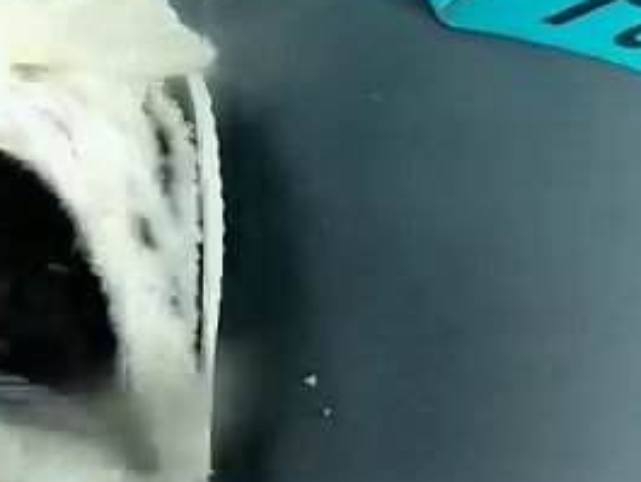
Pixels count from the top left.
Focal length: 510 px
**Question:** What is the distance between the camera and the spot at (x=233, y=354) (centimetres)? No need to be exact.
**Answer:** Somewhere near 16cm.

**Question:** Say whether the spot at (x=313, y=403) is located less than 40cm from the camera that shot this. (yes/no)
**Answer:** yes

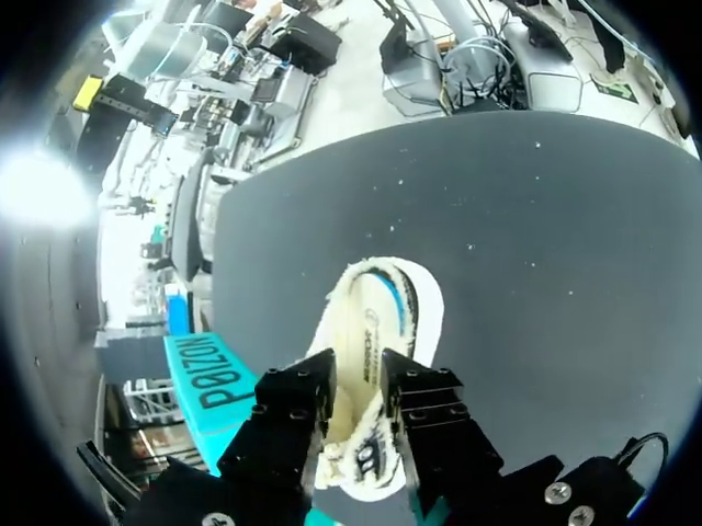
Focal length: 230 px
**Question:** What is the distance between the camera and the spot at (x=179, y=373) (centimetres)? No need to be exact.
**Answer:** Somewhere near 31cm.

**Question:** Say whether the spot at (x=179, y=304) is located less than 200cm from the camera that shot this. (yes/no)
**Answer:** yes

